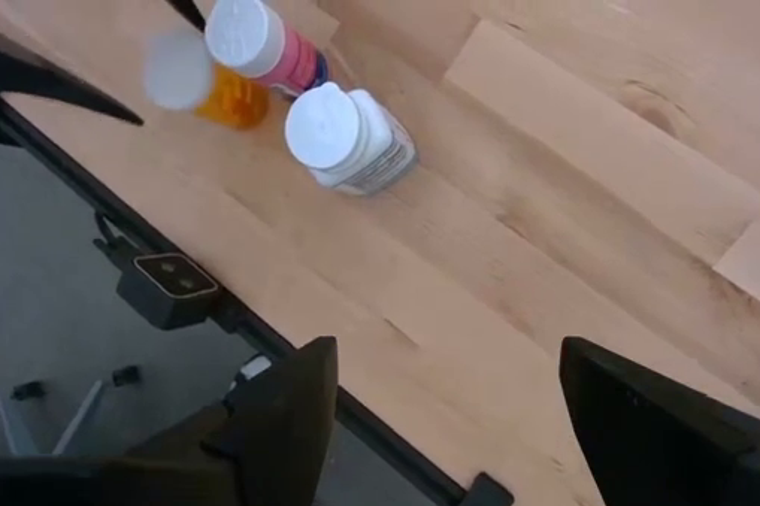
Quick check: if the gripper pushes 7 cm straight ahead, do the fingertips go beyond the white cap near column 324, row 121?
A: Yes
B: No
B: No

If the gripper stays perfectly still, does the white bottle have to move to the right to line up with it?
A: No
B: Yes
B: Yes

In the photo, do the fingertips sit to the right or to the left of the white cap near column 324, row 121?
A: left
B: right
B: right

